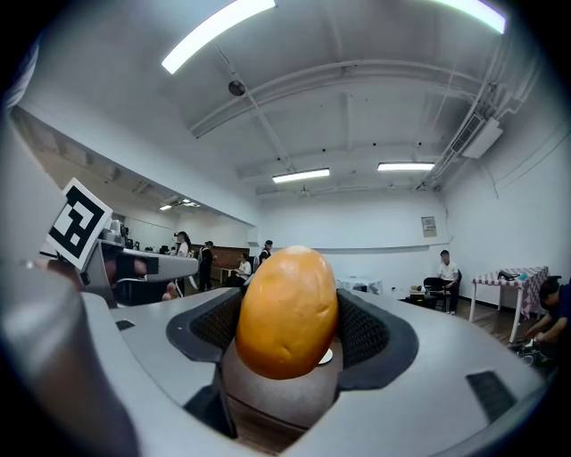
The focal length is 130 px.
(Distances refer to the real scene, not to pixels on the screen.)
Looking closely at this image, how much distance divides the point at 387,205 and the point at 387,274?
1.94m

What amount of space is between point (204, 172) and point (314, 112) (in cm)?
262.1

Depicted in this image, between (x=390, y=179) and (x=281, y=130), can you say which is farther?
(x=390, y=179)

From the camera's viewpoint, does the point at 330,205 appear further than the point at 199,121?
Yes

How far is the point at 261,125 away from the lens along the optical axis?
2.35 metres

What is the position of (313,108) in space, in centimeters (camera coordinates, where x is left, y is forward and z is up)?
(-47.1, 194.1, 206.0)

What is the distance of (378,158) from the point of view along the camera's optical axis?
2.71 m

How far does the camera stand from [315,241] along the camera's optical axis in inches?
158.13

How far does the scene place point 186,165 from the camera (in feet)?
7.49

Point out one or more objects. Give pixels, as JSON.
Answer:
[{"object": "food", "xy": [287, 309]}]

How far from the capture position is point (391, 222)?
327.9cm

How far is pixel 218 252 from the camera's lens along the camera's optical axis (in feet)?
17.48

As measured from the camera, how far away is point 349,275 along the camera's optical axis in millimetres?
3473

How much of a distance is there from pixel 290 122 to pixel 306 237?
10.075 ft

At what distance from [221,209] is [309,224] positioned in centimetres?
256.5

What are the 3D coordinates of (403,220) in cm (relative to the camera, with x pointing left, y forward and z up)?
(-329.3, 314.2, 14.6)

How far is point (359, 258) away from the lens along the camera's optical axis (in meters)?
3.47

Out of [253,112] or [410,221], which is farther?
[410,221]
